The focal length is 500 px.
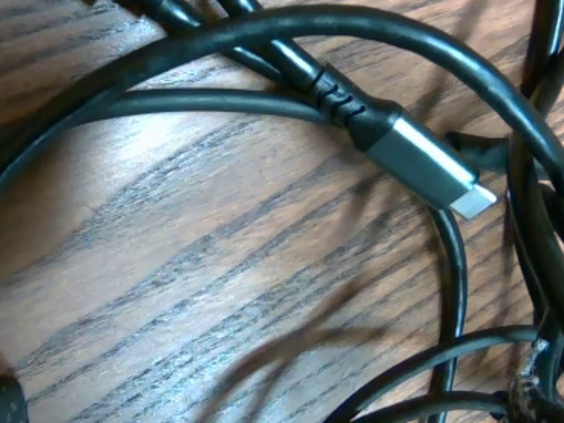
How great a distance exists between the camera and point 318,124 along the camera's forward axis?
10.5cm

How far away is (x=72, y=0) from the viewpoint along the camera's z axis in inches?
3.16

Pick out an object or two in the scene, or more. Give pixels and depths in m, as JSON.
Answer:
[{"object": "silver plug", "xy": [426, 166], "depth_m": 0.096}]

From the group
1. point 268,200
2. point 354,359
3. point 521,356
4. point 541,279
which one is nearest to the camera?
point 541,279

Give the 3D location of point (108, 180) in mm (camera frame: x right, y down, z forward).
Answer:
(-32, -6, 90)

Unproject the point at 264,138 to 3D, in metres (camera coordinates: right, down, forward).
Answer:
(-0.004, -0.015, 0.101)

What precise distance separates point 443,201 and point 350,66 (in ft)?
0.111

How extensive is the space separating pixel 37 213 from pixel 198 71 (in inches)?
1.51

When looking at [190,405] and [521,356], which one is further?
[521,356]

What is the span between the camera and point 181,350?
0.345 ft

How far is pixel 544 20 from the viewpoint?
12.2 centimetres

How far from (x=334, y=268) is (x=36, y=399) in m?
0.069

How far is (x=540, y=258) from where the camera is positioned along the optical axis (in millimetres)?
84

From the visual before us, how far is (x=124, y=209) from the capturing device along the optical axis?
9.3cm

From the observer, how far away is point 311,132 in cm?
10.5

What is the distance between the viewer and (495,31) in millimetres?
119

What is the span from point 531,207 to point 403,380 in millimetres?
58

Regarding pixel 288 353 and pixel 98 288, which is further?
pixel 288 353
